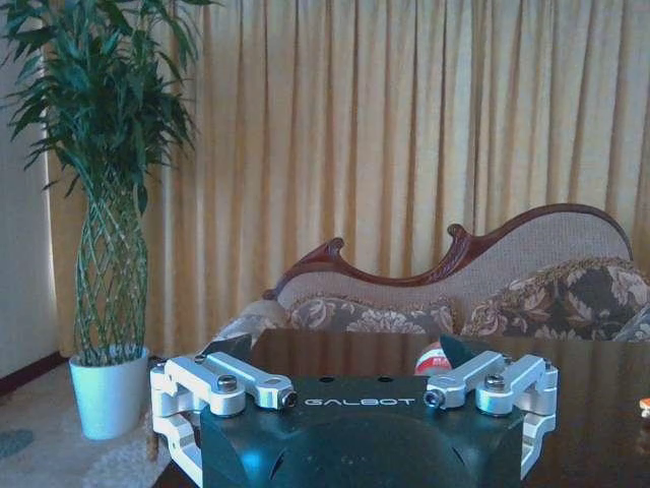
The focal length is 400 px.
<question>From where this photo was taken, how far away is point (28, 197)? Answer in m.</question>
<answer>2.32m</answer>
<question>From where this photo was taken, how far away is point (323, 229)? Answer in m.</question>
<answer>2.42m</answer>
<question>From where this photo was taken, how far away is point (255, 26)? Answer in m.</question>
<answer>2.33m</answer>
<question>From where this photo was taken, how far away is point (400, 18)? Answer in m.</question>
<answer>2.30m</answer>
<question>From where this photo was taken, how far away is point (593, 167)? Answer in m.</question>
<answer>2.34m</answer>
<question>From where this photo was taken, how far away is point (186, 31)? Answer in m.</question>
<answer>2.33m</answer>
